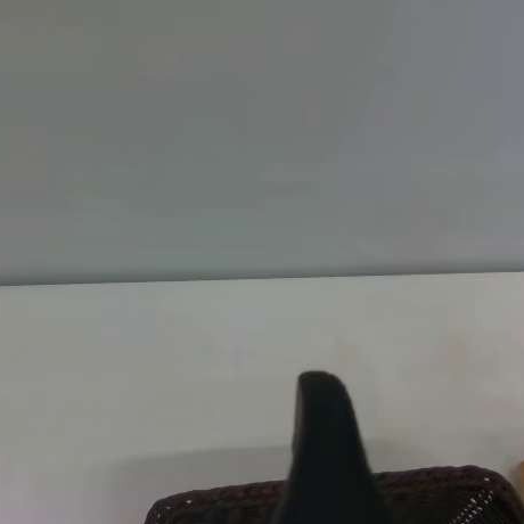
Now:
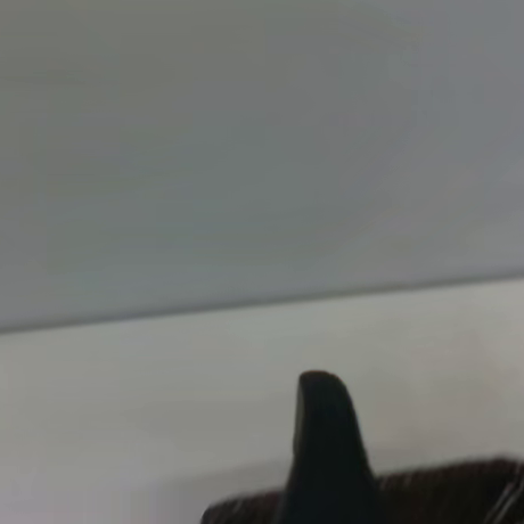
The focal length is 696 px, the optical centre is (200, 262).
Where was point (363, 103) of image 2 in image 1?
[365, 76]
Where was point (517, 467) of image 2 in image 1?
[486, 479]
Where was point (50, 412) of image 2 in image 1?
out of view
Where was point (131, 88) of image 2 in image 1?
[112, 35]
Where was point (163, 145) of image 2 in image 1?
[143, 102]
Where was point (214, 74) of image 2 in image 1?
[206, 28]
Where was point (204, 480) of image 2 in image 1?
[157, 463]
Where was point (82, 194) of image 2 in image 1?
[50, 147]
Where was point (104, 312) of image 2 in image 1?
[66, 275]
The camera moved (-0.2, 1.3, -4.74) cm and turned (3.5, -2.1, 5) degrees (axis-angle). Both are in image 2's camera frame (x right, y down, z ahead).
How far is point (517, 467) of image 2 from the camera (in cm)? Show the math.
Same point in image 1: (486, 479)
Lens distortion: small
Without the rotation = (486, 479) rotated by (-3.5, 2.1, -5) degrees = (543, 503)
Parallax in y = 503 - 467 = 36 px
Pixels from centre = 503 - 262 = 241 px
Depth = (focal length * move down - pixels from centre * move ahead) / parallax = (696 * 1.3 - 241 * (-4.74)) / 36 = (904.8 - (-1142.34)) / 36 = 2047.14 / 36 = 56.9 cm
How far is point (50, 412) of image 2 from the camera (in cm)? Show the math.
Same point in image 1: out of view, so can't triangulate
Depth ~ 69.9 cm
